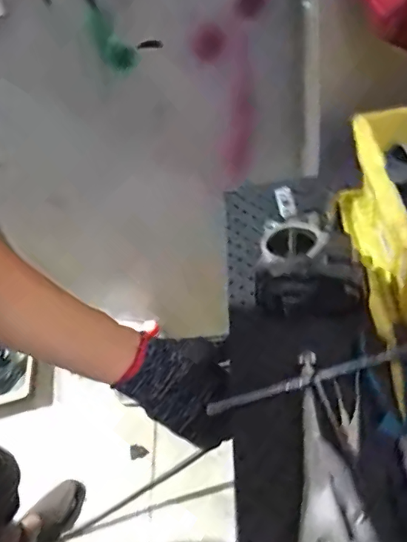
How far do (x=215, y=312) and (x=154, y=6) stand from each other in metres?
0.597

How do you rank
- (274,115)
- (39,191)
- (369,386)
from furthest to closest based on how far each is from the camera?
(39,191)
(274,115)
(369,386)

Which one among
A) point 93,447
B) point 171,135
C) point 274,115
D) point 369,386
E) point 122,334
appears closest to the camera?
point 369,386

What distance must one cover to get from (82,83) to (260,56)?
1.164 ft

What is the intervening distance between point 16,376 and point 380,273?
1.188 meters

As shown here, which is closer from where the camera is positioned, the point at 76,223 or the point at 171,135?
the point at 171,135

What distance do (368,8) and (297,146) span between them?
237 mm

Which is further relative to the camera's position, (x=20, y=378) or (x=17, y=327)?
(x=20, y=378)

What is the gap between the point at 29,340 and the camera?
16.18 inches

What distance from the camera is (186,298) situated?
104.7 centimetres

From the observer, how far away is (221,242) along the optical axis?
95.7 cm

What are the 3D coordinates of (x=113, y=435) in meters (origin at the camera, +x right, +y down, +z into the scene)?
(-0.245, 0.448, 1.255)

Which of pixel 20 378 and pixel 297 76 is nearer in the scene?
pixel 297 76

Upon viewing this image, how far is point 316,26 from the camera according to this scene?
572 mm

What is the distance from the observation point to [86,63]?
82.7cm

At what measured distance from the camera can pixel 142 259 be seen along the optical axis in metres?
1.061

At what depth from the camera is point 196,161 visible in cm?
87.8

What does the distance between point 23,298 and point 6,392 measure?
106.9 centimetres

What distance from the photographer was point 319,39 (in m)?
0.574

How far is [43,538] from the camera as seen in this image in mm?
1092

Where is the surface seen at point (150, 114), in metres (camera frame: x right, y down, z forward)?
(-0.100, -0.290, 0.867)

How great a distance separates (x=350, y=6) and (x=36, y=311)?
1.466ft

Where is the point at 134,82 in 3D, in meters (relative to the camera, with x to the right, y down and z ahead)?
(-0.122, -0.334, 0.824)
